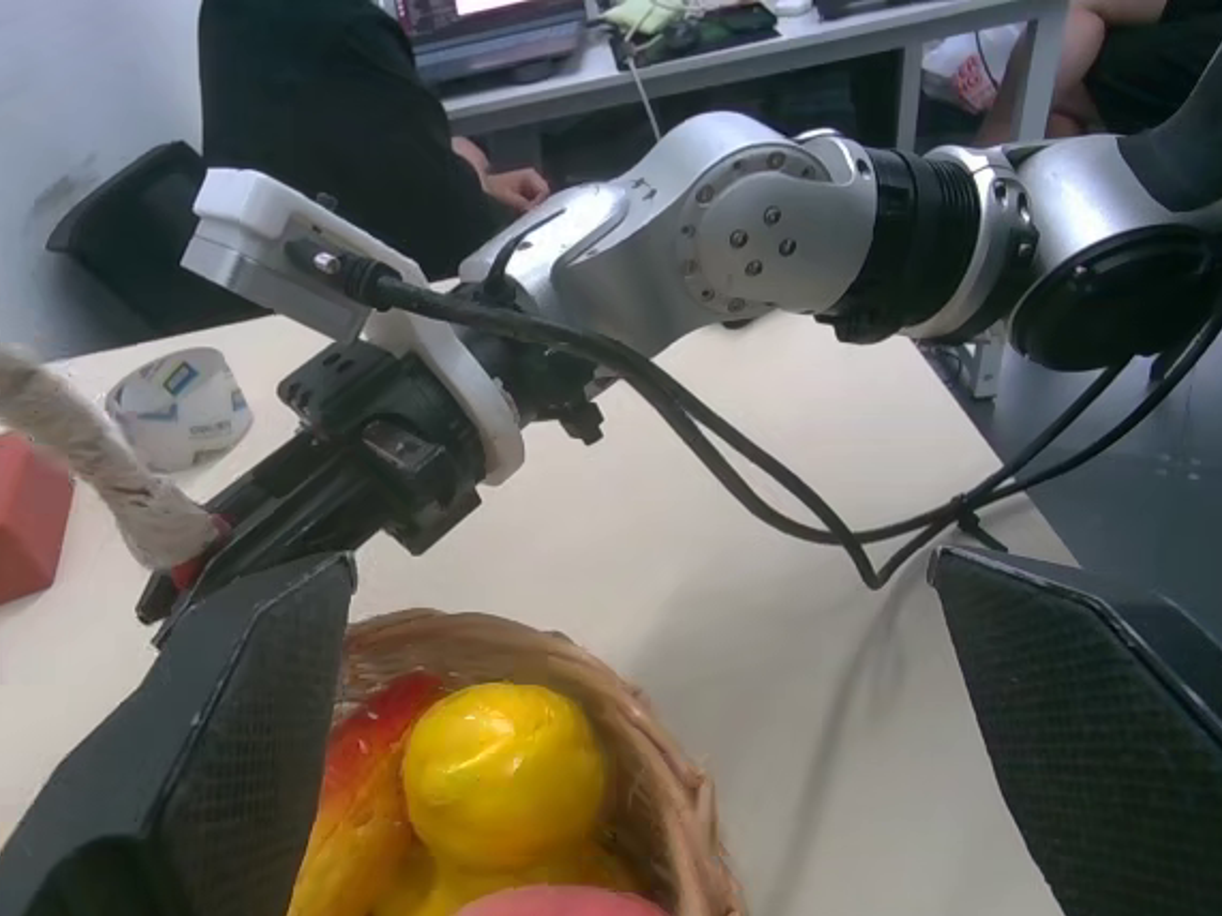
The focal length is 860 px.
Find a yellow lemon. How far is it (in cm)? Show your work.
Pixel: (501, 771)
Edges: (403, 776), (604, 776)
Size in the image = 604 - 403 = 201 px
True size ≈ 6.2 cm
Distance from the camera = focal length · true size / size in the image = 860 · 6.2 / 201 = 26.5 cm
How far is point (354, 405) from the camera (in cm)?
24.9
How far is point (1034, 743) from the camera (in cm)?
8.2
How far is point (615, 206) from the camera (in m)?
0.269
